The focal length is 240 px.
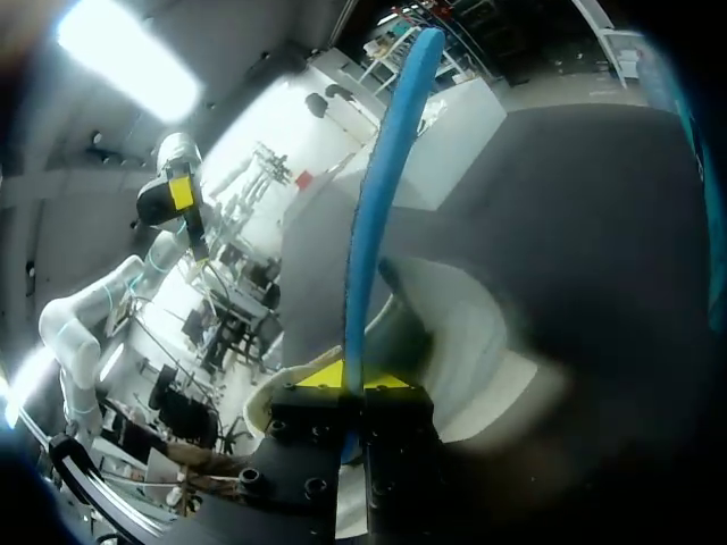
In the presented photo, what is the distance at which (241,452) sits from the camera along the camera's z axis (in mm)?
1788

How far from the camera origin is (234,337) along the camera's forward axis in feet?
10.252

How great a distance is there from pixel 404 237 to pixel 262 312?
1.974 metres

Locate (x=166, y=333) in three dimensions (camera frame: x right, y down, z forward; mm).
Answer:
(-4203, 1290, 3971)

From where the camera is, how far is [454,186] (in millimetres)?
338

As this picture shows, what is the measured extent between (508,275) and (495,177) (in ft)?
0.551

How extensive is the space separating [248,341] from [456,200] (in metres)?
3.485

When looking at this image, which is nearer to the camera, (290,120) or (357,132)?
(290,120)

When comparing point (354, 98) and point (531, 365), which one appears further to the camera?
point (354, 98)

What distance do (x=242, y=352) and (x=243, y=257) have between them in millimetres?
2219

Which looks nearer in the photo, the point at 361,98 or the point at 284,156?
the point at 284,156

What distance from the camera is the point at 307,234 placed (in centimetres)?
97.9

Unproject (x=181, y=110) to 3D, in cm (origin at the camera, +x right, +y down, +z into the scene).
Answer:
(-292.7, -274.6, 246.7)

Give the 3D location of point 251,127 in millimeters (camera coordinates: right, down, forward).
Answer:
(-1959, -2754, 3566)

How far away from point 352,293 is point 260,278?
3.850 metres

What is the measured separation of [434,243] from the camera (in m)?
0.303

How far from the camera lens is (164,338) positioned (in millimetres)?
3940

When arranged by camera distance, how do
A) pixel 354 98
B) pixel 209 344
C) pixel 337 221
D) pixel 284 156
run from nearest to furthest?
pixel 337 221 → pixel 284 156 → pixel 209 344 → pixel 354 98

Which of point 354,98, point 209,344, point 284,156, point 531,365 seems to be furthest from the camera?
point 354,98

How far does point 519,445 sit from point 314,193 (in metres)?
1.887

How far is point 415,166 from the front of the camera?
0.309 m

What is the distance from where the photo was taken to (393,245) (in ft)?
1.250

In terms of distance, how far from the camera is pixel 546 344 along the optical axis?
12.7 cm
